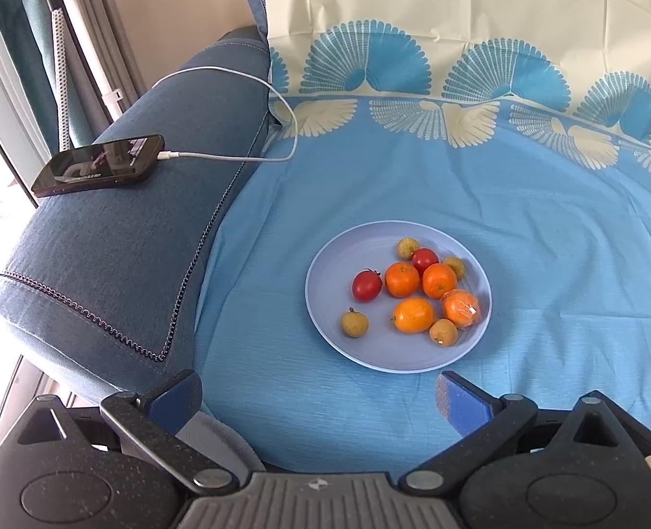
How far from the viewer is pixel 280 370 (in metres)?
0.341

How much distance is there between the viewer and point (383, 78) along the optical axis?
25.29 inches

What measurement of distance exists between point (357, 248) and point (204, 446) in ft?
0.886

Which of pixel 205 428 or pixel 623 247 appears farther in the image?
pixel 623 247

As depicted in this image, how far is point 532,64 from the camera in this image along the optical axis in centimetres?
55.7

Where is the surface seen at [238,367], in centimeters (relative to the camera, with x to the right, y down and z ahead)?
(-8.8, 10.3, 34.6)

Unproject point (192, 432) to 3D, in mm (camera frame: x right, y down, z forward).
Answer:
(-110, 136, 259)

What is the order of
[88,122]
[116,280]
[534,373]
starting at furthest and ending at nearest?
[88,122]
[534,373]
[116,280]

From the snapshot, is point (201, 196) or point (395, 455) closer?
point (395, 455)

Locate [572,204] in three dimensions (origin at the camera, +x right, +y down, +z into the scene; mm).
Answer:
(382, -98, 459)

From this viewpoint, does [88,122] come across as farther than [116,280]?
Yes

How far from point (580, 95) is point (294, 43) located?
0.571 m

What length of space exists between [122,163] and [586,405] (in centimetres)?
40.2

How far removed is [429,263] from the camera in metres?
0.381

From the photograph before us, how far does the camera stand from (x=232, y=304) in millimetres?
394

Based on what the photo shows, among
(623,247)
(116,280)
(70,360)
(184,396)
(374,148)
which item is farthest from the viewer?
(374,148)

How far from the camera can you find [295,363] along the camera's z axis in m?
0.344

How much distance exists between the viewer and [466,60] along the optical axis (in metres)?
0.585

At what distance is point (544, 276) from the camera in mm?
382

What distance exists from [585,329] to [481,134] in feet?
1.302

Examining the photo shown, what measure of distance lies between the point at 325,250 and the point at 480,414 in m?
0.315

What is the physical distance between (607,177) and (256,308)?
2.072ft

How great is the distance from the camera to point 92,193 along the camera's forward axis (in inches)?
11.94
